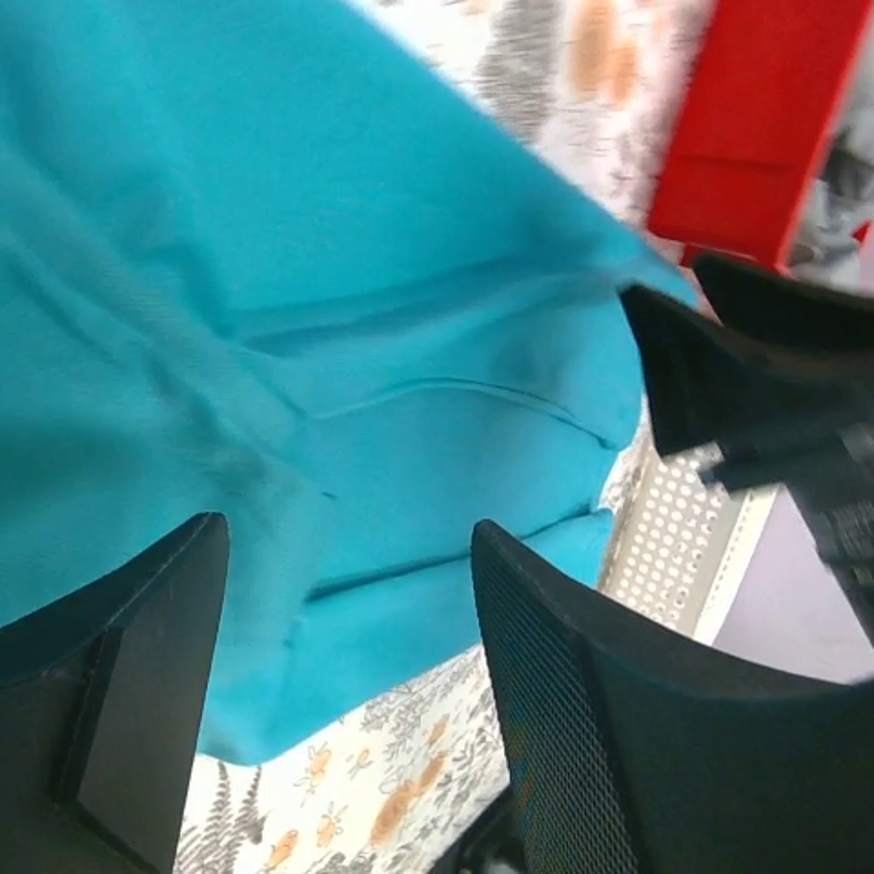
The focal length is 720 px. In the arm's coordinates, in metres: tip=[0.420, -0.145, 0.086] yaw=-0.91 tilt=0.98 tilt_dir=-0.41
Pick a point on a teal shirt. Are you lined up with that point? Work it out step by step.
Teal shirt: pixel (139, 264)
Spot straight below the gripper: (189, 461)
Offset right in the image ≈ -0.009 m
Offset up in the image ≈ 0.051 m
Image right, in the arm's axes = (cos(yaw), sin(yaw)) = (cos(-0.91), sin(-0.91)) = (0.614, -0.790)
Image up, in the arm's axes = (-sin(yaw), cos(yaw)) = (0.790, 0.614)
Move = offset right × image right + offset up × image up = -0.009 × (0.614, -0.790) + 0.051 × (0.790, 0.614) = (0.035, 0.038) m
New position = tip + move = (0.420, -0.145) + (0.035, 0.038) = (0.455, -0.107) m
Distance to move = √(0.035² + 0.038²) = 0.052 m
Lined up (within 0.02 m)? 0.052 ≥ 0.02, so no
